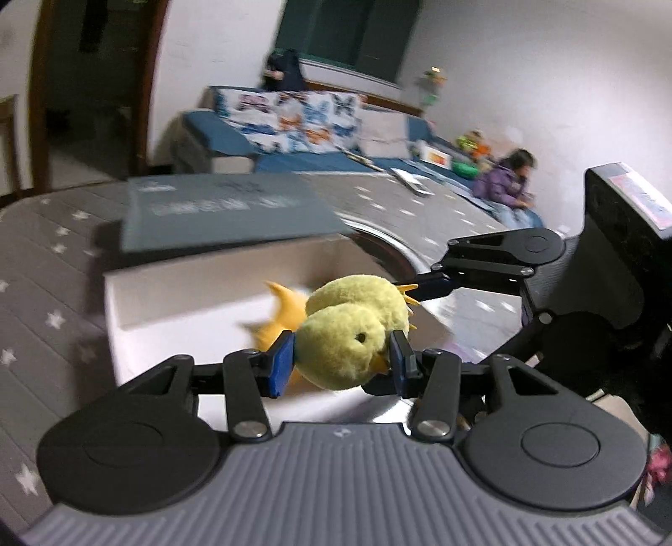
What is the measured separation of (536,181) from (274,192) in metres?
2.88

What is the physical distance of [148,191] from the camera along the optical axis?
0.34m

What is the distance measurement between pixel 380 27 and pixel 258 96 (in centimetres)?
219.4

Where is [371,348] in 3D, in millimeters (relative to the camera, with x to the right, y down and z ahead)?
(13, 39, 141)

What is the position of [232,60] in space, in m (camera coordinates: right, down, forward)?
(-0.729, -1.333, 1.662)

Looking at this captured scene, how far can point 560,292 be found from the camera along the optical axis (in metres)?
0.15

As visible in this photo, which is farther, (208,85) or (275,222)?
(208,85)

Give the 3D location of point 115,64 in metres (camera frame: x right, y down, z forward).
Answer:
(-2.466, -2.137, 2.182)

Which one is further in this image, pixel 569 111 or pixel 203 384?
pixel 569 111

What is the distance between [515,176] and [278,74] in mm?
1885

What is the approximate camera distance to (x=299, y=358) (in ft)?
0.46

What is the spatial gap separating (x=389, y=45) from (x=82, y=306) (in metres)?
3.92

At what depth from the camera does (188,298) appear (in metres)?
0.29

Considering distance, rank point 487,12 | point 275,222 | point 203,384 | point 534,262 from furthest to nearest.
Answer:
point 487,12, point 275,222, point 534,262, point 203,384

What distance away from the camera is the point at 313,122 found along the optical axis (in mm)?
2039

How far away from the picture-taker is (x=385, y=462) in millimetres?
48

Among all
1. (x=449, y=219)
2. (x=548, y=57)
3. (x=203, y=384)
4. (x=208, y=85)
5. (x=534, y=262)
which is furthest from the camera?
(x=548, y=57)

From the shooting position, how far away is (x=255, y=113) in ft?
5.73

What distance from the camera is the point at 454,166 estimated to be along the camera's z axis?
2720 mm

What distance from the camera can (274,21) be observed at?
5.361ft

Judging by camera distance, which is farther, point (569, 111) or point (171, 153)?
point (569, 111)

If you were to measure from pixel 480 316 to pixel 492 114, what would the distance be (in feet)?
9.88

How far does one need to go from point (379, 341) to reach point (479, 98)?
3403 mm
